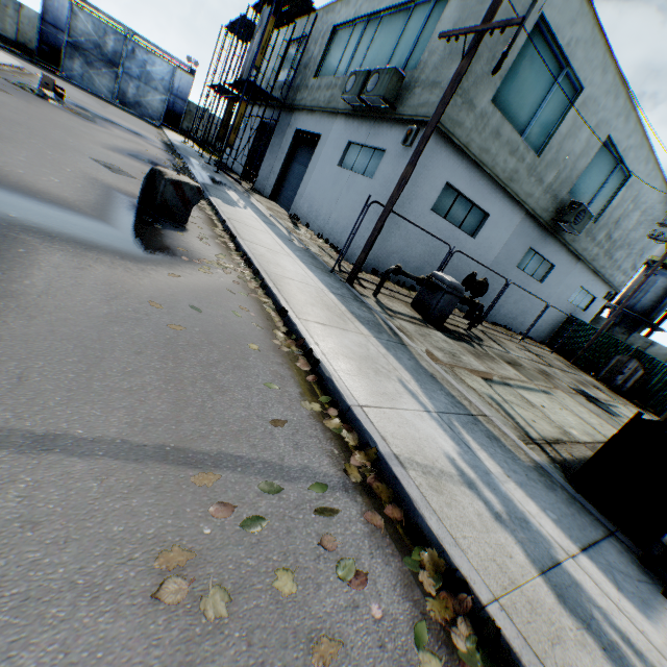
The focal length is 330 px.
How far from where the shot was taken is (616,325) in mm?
23500

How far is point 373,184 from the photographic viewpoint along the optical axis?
38.6 ft

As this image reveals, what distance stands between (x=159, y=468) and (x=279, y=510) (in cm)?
83

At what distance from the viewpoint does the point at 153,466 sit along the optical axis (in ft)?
6.93

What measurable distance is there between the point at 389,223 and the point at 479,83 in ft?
15.1

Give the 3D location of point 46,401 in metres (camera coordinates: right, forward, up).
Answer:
(-1.85, 2.15, -0.44)

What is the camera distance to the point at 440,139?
10.4 meters

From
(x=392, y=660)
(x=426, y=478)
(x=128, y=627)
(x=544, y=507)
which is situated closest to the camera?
(x=128, y=627)

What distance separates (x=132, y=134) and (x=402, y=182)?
53.2 feet

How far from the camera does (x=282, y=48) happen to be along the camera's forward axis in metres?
22.1

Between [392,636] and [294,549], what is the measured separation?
71cm

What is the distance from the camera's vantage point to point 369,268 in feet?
39.0

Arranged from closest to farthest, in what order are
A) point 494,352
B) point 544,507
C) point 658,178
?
point 544,507
point 494,352
point 658,178

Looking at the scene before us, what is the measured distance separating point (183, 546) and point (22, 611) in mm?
641

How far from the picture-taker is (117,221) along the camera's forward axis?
5.50 m

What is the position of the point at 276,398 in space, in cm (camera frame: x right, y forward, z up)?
(-57, 335, -65)

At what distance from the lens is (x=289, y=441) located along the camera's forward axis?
2.89 meters

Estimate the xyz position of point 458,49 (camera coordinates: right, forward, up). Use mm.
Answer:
(3574, 9570, 8150)

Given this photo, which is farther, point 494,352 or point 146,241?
point 494,352

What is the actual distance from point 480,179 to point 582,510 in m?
11.3

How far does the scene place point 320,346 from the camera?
14.6 ft

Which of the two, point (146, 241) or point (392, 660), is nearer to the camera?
point (392, 660)

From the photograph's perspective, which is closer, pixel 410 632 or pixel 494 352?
pixel 410 632
